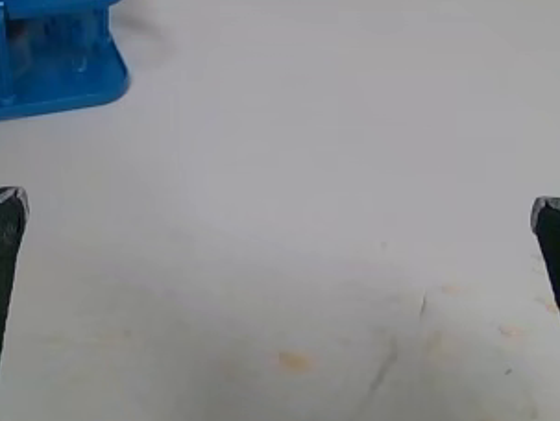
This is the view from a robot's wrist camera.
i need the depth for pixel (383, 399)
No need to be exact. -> 20 cm.
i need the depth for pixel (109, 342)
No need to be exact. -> 20 cm.
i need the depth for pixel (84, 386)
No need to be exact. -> 19 cm.
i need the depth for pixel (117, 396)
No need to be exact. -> 19 cm.
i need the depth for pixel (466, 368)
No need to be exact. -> 21 cm.
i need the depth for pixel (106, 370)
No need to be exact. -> 20 cm.
